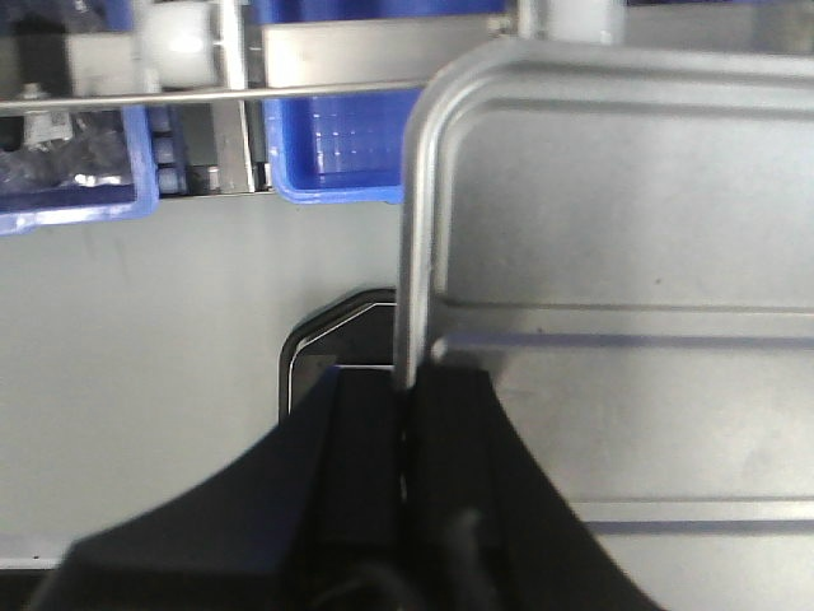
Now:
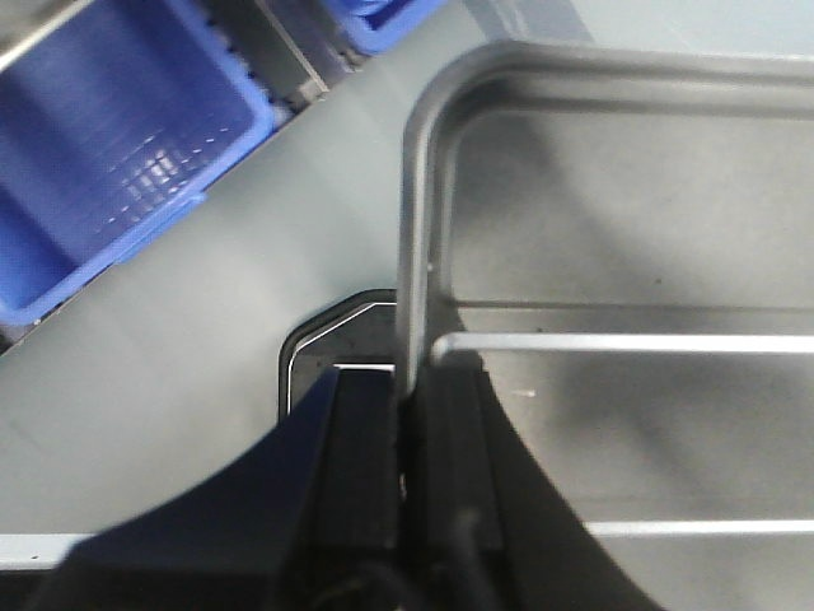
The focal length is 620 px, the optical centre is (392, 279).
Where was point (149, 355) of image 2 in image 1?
[150, 357]
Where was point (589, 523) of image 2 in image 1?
hidden
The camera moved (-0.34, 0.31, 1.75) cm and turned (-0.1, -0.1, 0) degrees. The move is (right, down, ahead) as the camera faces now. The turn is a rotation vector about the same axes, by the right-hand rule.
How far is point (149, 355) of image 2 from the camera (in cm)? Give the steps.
In image 1: (150, 357)
Lens distortion: small
With the camera's turn undone = (150, 357) rotated by (0.1, 0.1, 0) degrees = (151, 356)
Parallax in x = 151 - 149 = 2 px, too small to triangulate
Depth by eye ≈ 94.4 cm
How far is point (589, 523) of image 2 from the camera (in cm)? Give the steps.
In image 1: hidden, so can't triangulate
Depth by eye ≈ 16.6 cm
